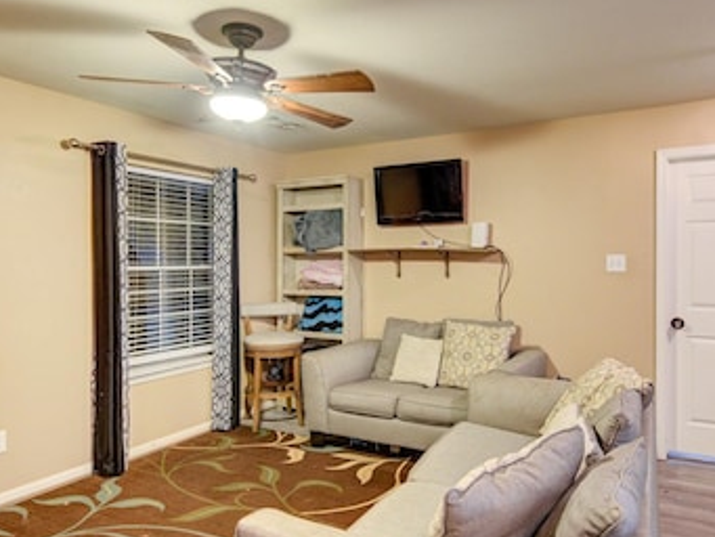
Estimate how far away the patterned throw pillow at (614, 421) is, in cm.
194.0
